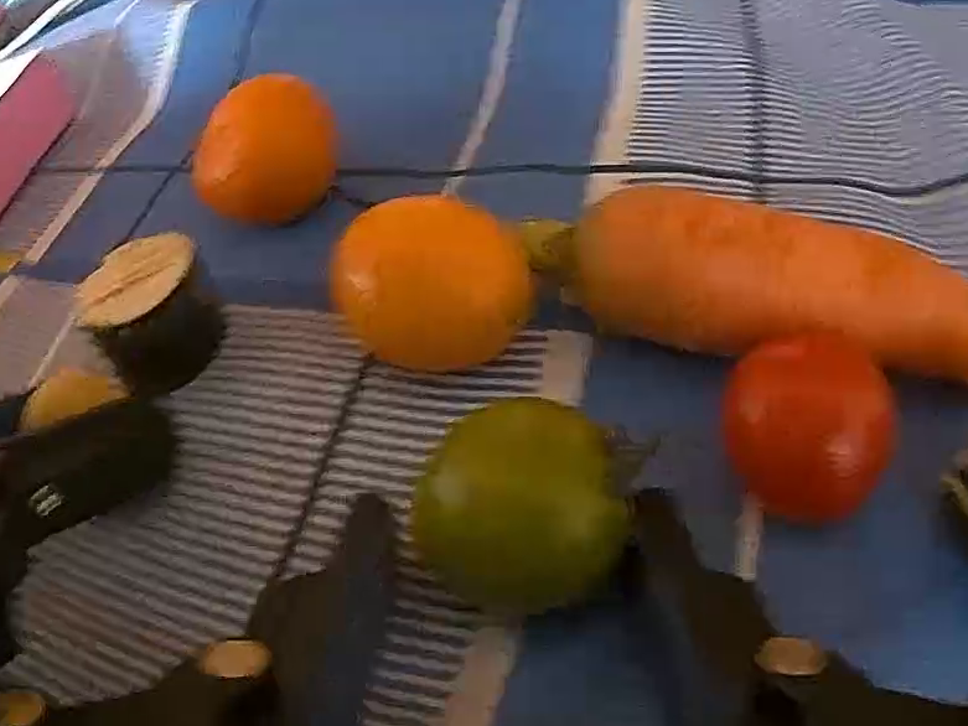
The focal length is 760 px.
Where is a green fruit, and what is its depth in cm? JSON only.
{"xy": [523, 504], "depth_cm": 10.3}
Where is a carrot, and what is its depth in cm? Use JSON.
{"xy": [797, 281], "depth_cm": 12.3}
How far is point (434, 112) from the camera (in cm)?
21.4
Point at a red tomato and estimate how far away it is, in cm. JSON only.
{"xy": [809, 424], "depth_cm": 10.8}
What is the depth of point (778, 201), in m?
0.169
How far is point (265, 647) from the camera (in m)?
0.078
